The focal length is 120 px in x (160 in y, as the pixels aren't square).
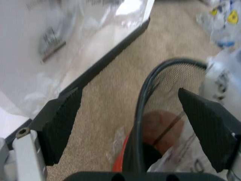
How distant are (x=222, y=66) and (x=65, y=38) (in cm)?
25.0

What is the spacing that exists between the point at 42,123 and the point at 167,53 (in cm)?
67.1

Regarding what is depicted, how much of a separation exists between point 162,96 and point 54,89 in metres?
0.192

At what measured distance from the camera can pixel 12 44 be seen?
0.371ft

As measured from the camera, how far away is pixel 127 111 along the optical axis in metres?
0.443

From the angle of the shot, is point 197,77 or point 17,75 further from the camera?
point 197,77

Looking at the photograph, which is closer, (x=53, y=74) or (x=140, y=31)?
(x=53, y=74)

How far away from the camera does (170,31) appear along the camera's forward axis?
756 mm

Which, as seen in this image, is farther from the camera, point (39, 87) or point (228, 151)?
point (39, 87)

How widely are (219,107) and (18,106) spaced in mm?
201

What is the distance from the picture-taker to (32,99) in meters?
0.156

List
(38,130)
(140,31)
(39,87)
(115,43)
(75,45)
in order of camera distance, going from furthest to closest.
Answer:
(140,31) > (115,43) > (75,45) > (39,87) > (38,130)

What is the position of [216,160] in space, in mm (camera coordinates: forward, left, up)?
(80, -63, -34)

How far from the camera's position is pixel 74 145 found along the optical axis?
1.125 ft

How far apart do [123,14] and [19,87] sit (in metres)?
0.234

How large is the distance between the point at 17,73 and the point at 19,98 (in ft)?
0.085

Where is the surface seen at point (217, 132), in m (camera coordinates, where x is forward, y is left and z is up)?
(0.080, -0.064, -0.020)

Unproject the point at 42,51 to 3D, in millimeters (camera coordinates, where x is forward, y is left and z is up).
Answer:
(146, 95, 36)

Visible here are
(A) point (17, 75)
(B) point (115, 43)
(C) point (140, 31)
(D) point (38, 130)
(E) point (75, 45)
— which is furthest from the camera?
(C) point (140, 31)

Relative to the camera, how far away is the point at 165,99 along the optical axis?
0.245 metres

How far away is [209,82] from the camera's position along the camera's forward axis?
208mm

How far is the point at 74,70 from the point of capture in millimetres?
331

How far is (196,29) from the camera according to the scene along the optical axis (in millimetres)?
866
